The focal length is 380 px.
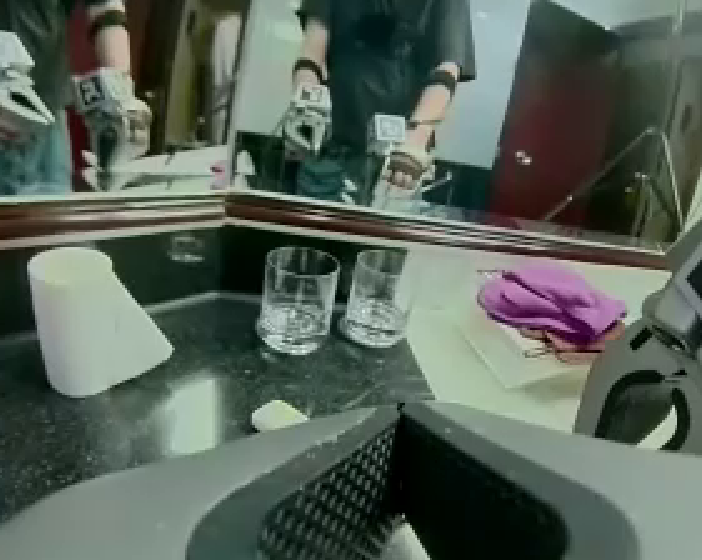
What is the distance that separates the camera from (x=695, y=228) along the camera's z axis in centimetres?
12.5

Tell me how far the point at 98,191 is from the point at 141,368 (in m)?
0.172

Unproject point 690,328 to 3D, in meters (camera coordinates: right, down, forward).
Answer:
(0.146, 0.028, 0.128)

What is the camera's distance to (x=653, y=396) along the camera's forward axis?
17.3 centimetres

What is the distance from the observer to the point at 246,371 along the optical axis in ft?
1.185

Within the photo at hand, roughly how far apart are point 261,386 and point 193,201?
21.1 cm

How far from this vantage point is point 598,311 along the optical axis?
1.219 ft

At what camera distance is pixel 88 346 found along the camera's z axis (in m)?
0.273

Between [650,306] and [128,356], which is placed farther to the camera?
[128,356]

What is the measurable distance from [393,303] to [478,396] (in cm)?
13.5

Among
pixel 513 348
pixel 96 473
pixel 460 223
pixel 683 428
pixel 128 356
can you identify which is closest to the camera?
pixel 683 428

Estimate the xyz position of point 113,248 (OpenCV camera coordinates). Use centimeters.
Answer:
(-24.1, -2.5, 35.7)

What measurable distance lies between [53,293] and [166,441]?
5.23 inches

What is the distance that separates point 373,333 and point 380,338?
0.011 meters

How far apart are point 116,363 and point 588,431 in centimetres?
34.7

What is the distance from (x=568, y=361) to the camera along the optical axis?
1.179 ft

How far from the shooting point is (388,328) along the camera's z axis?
43.4 cm

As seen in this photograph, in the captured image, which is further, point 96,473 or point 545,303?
point 545,303

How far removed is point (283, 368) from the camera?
37.6 cm

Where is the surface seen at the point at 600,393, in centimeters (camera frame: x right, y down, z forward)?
(14.3, 7.2, 19.2)

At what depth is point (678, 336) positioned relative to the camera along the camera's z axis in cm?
13.3

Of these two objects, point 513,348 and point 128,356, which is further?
point 513,348

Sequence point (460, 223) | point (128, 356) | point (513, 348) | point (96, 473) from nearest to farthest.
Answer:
point (96, 473), point (128, 356), point (513, 348), point (460, 223)
